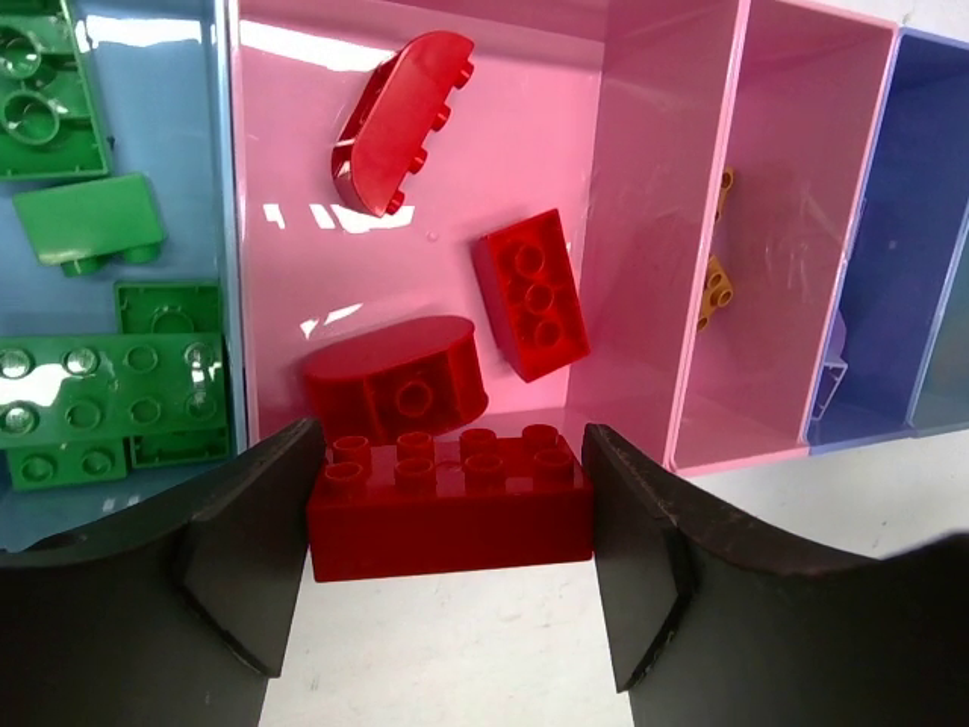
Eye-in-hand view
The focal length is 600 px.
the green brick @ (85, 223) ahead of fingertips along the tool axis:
2.0 in
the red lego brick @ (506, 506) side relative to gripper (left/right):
right
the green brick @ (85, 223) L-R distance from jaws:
4.0 in to the left
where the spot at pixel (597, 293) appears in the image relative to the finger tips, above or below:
above
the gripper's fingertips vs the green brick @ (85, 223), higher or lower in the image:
lower
